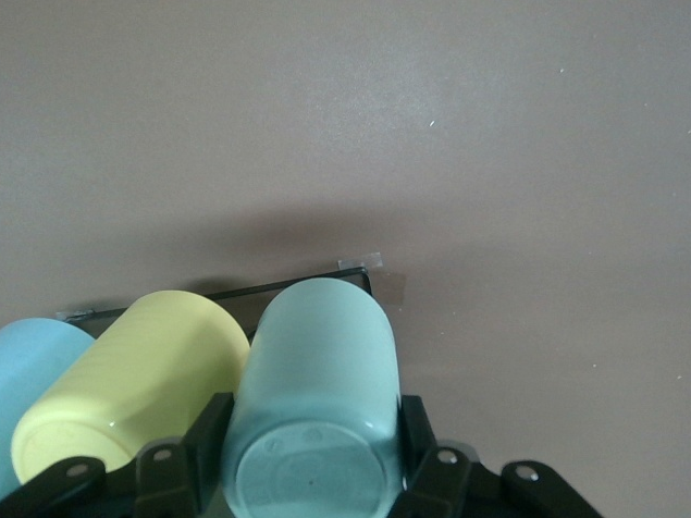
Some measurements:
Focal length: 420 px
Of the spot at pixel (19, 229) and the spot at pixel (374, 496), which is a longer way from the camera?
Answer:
The spot at pixel (19, 229)
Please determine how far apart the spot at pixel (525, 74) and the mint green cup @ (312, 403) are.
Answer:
25.2 cm
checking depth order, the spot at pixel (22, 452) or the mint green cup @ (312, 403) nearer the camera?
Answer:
The mint green cup @ (312, 403)
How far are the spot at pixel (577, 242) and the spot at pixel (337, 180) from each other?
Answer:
17.5 cm
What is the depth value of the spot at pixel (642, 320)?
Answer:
31.0 cm
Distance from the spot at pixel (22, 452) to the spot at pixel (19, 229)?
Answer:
20.2 cm
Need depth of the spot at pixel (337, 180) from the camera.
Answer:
28.6 cm
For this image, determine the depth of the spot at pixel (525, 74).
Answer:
27.1 cm
